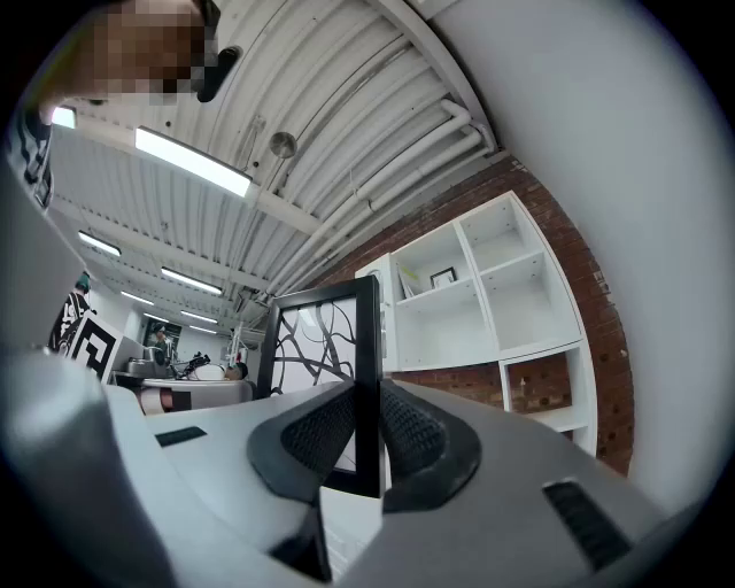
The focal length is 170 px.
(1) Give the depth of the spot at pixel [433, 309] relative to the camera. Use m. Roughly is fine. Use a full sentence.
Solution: The spot at pixel [433, 309] has a depth from the camera of 0.92 metres.
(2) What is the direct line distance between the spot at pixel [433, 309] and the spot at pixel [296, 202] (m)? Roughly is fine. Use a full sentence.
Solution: The distance from the spot at pixel [433, 309] to the spot at pixel [296, 202] is 1.74 metres.
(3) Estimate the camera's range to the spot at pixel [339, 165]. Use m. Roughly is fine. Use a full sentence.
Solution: The spot at pixel [339, 165] lies at roughly 1.38 metres from the camera.
